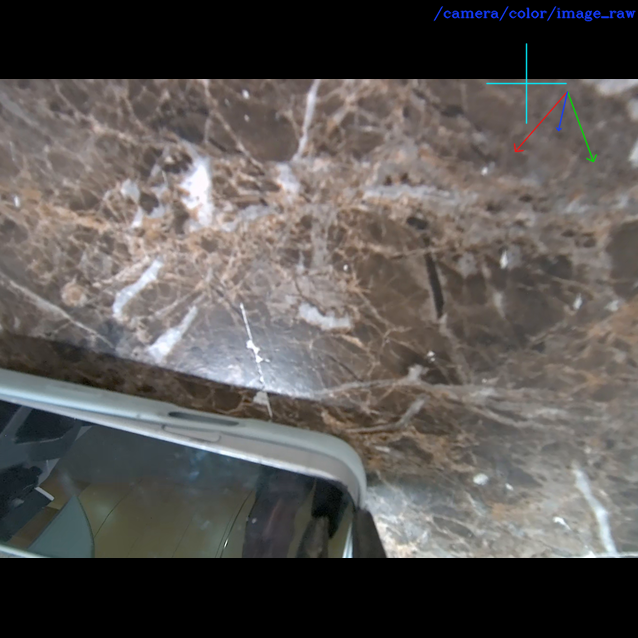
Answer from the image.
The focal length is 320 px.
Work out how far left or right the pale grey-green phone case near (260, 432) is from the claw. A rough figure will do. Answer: Left 2 centimetres
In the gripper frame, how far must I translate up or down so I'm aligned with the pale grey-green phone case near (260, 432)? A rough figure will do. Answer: Up 2 centimetres
